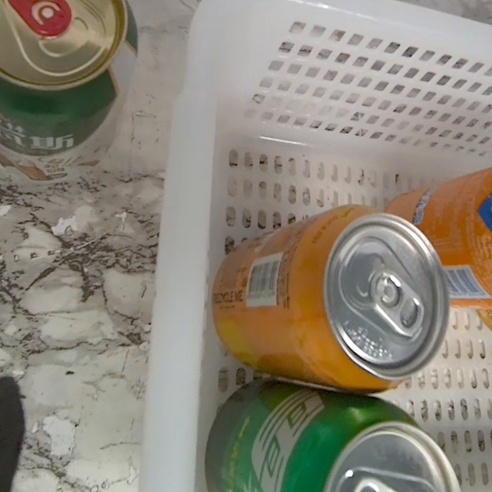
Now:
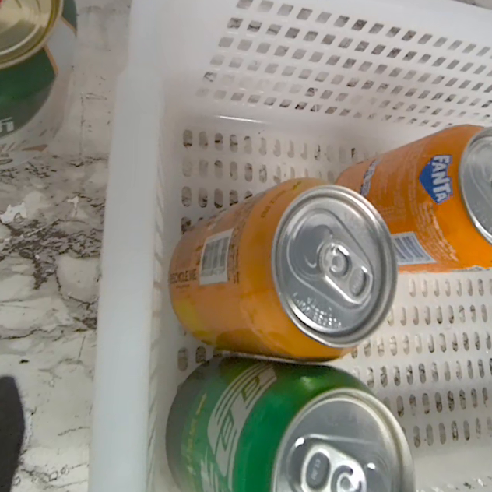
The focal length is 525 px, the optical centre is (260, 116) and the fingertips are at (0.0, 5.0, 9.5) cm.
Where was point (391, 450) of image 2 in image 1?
[440, 489]
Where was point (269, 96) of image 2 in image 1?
[315, 120]
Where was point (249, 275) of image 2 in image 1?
[299, 300]
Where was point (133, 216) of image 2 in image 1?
[188, 234]
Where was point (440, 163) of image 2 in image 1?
out of view
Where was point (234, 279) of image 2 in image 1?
[284, 304]
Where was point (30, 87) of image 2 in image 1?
[92, 106]
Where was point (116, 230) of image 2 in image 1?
[170, 248]
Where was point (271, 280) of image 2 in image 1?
[322, 307]
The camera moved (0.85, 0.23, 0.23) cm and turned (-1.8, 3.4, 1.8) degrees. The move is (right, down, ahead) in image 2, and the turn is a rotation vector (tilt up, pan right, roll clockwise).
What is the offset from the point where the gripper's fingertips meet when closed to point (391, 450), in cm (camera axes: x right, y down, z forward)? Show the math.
In image 1: (440, 489)
Lens distortion: small
Corrected for the turn = (440, 489) rotated by (1.8, -3.4, -1.8) degrees = (413, 453)
Parallax in x = 413 - 391 = 22 px
Pixels from centre = 413 - 260 = 153 px
Depth = (focal length * move right - pixels from centre * move ahead) / parallax = (525 * 0.85 - 153 * 0.23) / 22 = (446.25 - 35.19) / 22 = 411.06 / 22 = 18.7 cm
Right of the camera ≈ 4.6 cm
Down from the camera ≈ 11.1 cm
From the fingertips = (right, down, depth) - fingertips = (4.6, 11.1, 18.7) - (0.0, 5.0, 9.5) = (4.6, 6.1, 9.2) cm
If I closed now, would that point be between the fingertips? no
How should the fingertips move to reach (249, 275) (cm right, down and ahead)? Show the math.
In image 1: (299, 300)
Lens distortion: small
Corrected for the turn = (299, 300) rotated by (1.8, -3.4, -1.8) degrees = (273, 280)
Parallax in x = 273 - 249 = 24 px
Pixels from centre = 273 - 260 = 13 px
Depth = (focal length * move right - pixels from centre * move ahead) / parallax = (525 * 0.85 - 13 * 0.23) / 24 = (446.25 - 2.99) / 24 = 443.26 / 24 = 18.5 cm
Right of the camera ≈ -0.4 cm
Down from the camera ≈ 5.2 cm
From the fingertips = (right, down, depth) - fingertips = (-0.4, 5.2, 18.5) - (0.0, 5.0, 9.5) = (-0.4, 0.2, 9.0) cm
If I closed now, would that point be between the fingertips? no
